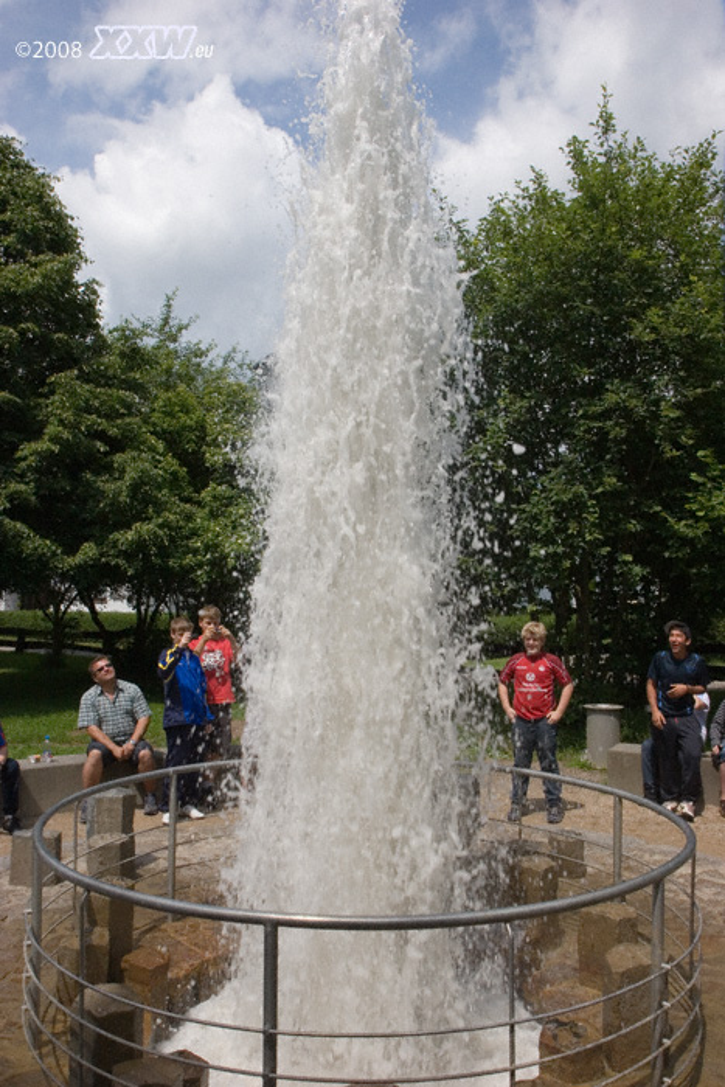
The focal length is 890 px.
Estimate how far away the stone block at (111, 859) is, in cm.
557.4
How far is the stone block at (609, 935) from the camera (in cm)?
433.6
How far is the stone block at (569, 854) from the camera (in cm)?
609.4
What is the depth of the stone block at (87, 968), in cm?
440.2
